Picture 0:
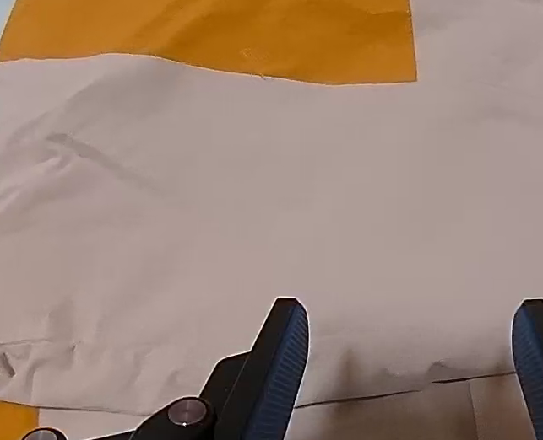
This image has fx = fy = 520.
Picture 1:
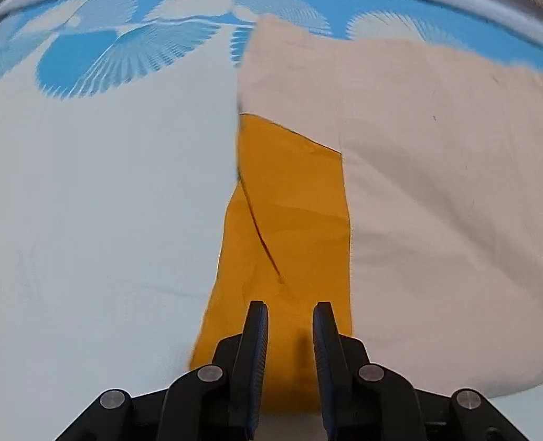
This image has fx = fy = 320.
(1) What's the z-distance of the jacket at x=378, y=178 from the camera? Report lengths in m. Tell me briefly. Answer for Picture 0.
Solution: It's about 0.222 m away.
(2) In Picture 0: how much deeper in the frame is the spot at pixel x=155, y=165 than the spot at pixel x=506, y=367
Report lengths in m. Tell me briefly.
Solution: by 0.062 m
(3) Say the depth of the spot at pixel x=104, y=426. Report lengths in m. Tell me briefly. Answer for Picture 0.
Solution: 0.208 m.
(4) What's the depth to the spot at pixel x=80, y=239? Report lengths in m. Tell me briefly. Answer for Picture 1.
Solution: 0.219 m from the camera.
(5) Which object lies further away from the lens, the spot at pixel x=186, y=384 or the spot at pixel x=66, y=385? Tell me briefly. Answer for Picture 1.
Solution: My answer is the spot at pixel x=66, y=385.
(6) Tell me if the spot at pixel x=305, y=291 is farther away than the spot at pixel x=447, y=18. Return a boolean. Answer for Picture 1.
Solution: false
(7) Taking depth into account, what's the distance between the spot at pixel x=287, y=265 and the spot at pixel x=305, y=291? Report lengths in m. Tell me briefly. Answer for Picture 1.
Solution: I get 0.021 m.
